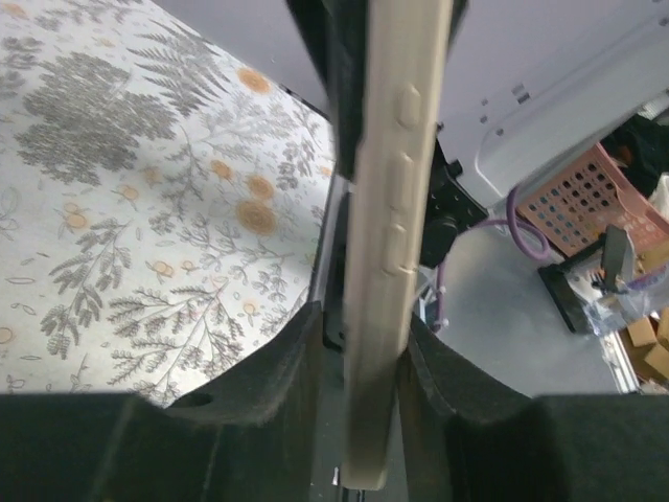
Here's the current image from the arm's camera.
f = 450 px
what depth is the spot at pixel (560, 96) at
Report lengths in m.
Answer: 0.280 m
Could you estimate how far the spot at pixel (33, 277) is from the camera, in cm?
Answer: 27.4 cm
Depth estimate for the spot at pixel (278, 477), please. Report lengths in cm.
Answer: 6.9 cm
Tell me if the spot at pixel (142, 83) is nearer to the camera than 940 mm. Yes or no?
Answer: yes
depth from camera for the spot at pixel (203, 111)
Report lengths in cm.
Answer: 45.4 cm
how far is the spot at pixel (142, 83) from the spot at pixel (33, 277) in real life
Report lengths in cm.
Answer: 23.0 cm
